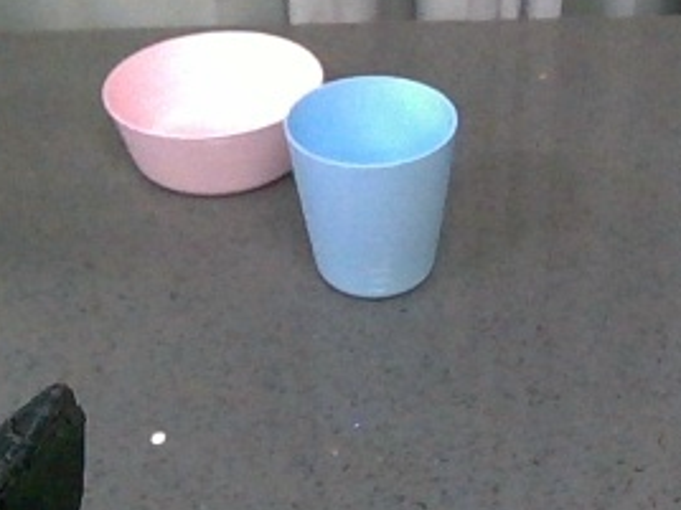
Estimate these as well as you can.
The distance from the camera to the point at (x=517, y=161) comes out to 565mm.
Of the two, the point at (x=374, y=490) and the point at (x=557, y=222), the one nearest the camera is the point at (x=374, y=490).
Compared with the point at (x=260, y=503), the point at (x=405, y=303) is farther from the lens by 87mm.
